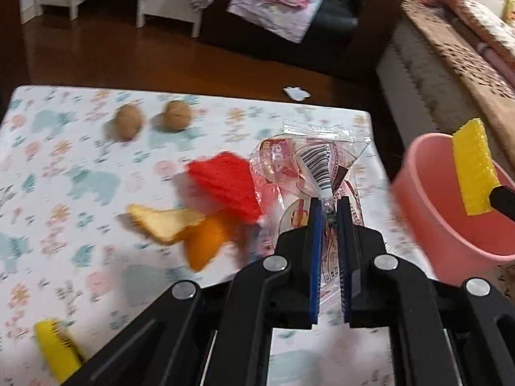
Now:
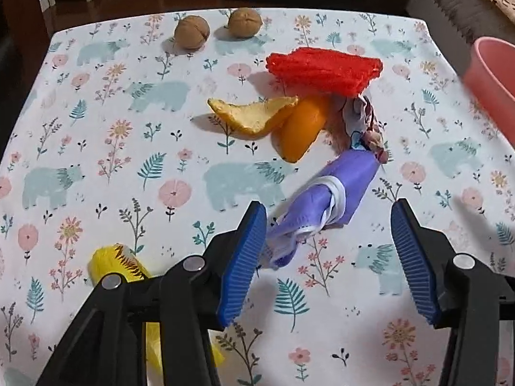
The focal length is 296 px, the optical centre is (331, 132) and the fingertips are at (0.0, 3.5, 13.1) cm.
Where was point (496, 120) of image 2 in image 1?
[416, 232]
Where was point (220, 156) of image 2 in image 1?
[136, 257]
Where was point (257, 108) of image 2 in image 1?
[171, 216]
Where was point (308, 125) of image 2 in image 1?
[210, 241]
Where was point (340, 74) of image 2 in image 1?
[242, 199]
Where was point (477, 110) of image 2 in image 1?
[397, 222]
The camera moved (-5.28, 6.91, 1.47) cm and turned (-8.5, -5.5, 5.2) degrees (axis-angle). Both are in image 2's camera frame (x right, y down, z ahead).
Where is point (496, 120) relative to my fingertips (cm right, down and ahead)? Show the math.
Same point in image 1: (416, 232)
Lens distortion: too large to triangulate
Depth by eye ≈ 30.2 cm
Right of the camera ≈ 19.0 cm
Down from the camera ≈ -1.4 cm
From the fingertips = (right, down, depth) - fingertips = (19.0, -1.4, 30.2) - (0.0, 3.5, 13.1) = (19.0, -4.9, 17.1) cm
Would closing now pinch that exact spot? no
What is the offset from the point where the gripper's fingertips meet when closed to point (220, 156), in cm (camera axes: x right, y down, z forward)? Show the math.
Same point in image 1: (136, 257)
Lens distortion: too large to triangulate
Depth by eye ≈ 20.5 cm
Right of the camera ≈ -8.1 cm
Down from the camera ≈ 1.7 cm
From the fingertips = (right, down, depth) - fingertips = (-8.1, 1.7, 20.5) - (0.0, 3.5, 13.1) = (-8.1, -1.8, 7.4) cm
Would closing now pinch that exact spot? no
